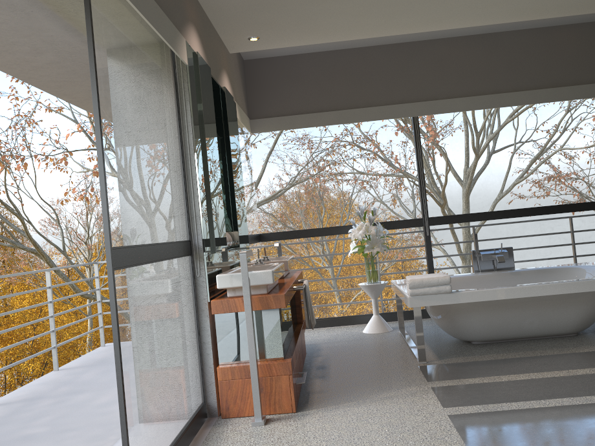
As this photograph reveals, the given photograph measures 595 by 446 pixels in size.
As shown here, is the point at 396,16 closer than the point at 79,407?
No

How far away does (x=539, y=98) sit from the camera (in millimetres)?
6064

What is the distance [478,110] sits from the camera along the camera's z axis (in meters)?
7.97

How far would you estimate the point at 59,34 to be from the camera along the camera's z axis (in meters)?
3.26

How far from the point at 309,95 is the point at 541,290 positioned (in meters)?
3.23

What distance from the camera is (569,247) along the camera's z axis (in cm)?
761

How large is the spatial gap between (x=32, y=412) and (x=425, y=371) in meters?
2.74

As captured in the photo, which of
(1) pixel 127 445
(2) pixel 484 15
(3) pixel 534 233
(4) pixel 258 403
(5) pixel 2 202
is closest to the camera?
(1) pixel 127 445

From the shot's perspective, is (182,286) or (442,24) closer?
(182,286)

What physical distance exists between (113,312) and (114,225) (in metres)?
0.82

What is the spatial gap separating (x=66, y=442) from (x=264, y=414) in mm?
1133

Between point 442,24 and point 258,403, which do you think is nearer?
point 258,403

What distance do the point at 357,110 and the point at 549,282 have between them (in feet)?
9.25

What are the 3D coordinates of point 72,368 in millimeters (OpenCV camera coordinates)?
(-2095, 1355, 5400)

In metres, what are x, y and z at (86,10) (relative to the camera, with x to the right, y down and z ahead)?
(-0.84, -0.84, 2.27)

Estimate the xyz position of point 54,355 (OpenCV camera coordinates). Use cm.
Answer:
(-225, 122, 538)

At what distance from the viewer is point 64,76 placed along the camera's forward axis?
4045 millimetres

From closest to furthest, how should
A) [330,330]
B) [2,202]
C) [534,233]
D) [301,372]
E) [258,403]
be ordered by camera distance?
[258,403] → [301,372] → [330,330] → [534,233] → [2,202]

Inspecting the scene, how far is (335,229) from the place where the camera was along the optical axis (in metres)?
6.24

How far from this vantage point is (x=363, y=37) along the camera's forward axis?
5216 mm

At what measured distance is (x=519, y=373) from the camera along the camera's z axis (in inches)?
148

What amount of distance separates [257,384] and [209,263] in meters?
0.81

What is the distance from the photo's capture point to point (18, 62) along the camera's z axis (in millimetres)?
3662
